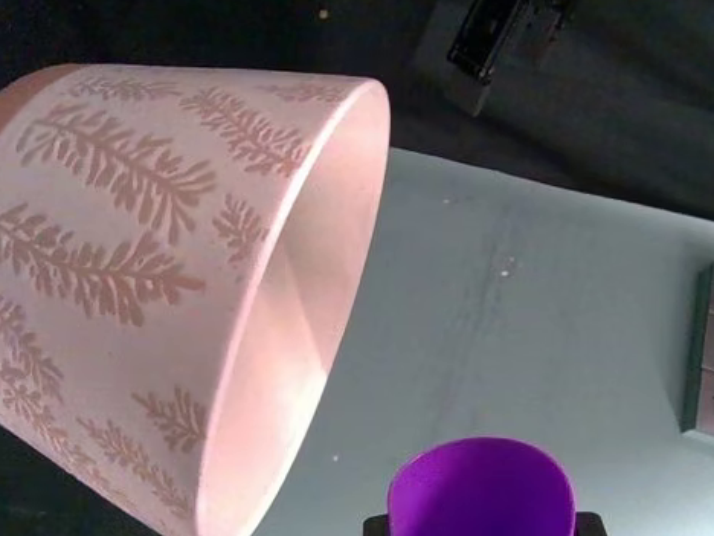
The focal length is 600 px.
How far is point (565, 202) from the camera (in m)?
0.94
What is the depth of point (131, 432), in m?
0.11
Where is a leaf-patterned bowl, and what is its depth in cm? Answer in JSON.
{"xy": [136, 255], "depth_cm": 11.0}
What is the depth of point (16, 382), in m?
0.12
